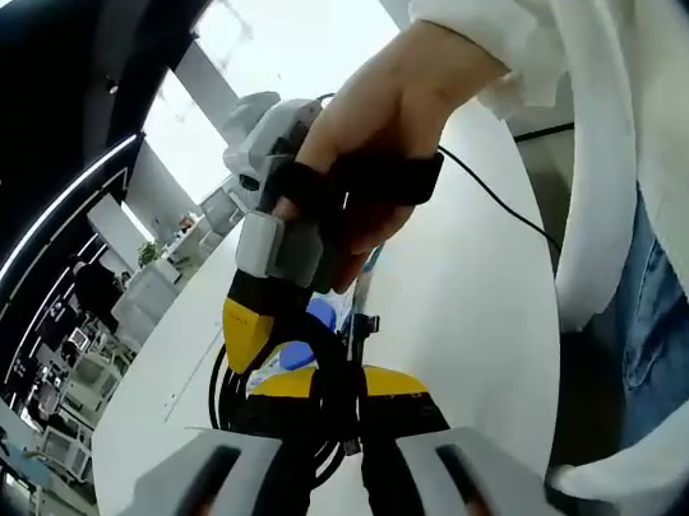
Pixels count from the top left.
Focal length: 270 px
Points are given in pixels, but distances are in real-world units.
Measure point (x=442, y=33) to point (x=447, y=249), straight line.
264 millimetres
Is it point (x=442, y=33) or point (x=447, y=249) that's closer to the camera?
Point (x=442, y=33)
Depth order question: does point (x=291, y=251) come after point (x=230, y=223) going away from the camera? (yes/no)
No
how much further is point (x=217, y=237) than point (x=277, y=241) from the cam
3002 millimetres
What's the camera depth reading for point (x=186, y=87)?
2436 millimetres
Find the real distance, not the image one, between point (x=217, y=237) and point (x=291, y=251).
3394 millimetres
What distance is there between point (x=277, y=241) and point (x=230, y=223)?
3172 millimetres
